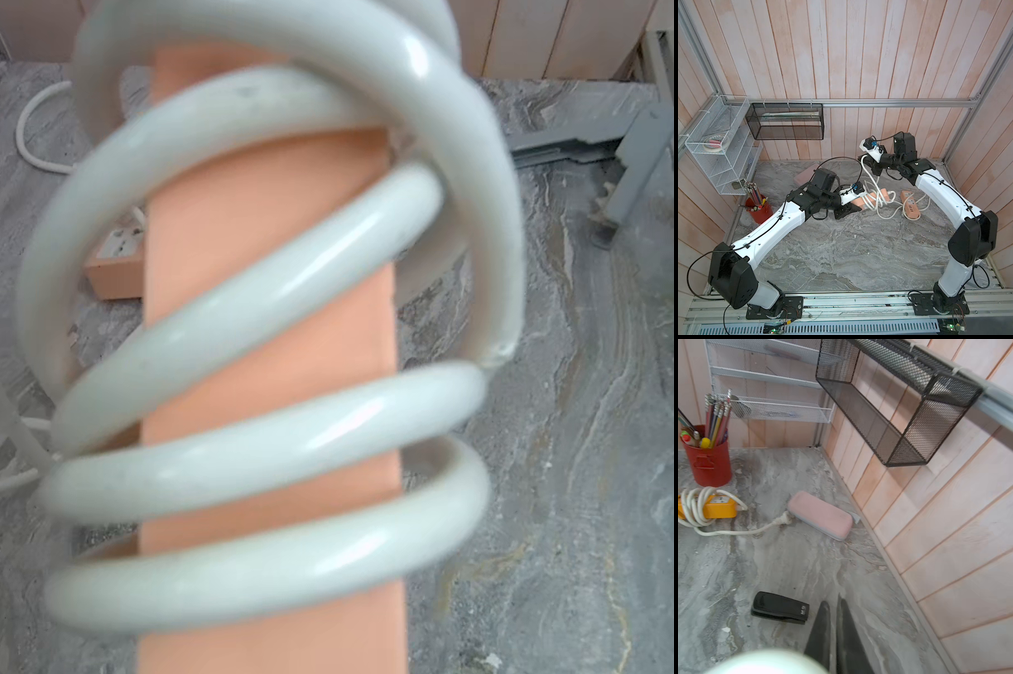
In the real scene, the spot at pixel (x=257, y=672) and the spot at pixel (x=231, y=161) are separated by five centimetres, point to point.
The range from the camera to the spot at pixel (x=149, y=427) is six centimetres.
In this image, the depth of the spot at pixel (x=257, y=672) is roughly six centimetres.
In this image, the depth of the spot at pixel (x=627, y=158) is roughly forty-eight centimetres.
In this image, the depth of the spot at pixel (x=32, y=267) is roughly seven centimetres.
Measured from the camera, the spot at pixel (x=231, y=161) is seven centimetres away.
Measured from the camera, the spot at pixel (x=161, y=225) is six centimetres away.
